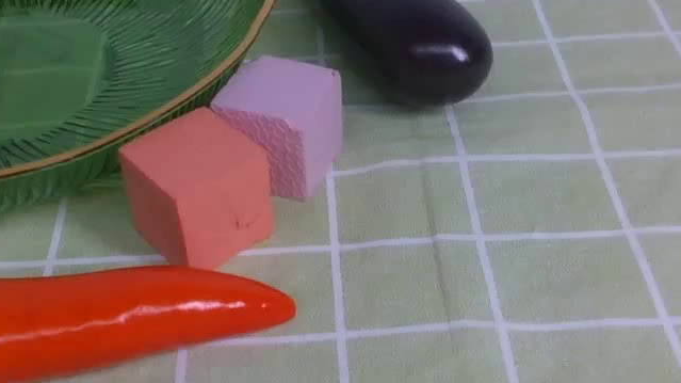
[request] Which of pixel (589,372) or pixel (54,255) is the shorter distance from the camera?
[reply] pixel (589,372)
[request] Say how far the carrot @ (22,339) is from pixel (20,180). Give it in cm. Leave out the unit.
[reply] 6.1
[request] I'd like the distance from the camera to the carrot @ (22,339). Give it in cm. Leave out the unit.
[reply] 26.1
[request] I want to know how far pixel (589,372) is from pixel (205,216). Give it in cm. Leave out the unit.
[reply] 12.2
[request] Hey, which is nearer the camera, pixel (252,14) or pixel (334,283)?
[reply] pixel (334,283)
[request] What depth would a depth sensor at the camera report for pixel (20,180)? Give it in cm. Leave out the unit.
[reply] 30.1
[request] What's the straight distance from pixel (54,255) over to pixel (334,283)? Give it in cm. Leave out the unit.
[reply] 9.6
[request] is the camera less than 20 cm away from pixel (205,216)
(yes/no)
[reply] no
